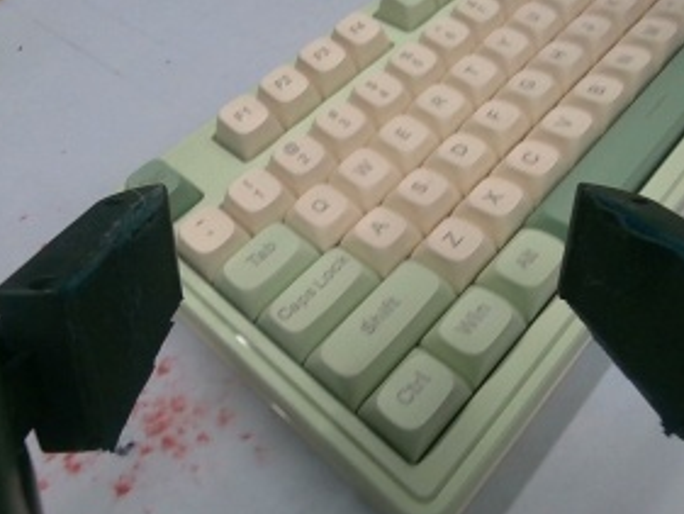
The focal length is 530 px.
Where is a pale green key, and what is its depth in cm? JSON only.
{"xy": [383, 327], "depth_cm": 13.3}
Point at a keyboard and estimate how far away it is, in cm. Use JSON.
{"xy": [526, 76], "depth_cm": 17.7}
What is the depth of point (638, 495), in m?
0.128
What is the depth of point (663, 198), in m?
0.152
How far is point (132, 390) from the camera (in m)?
0.084
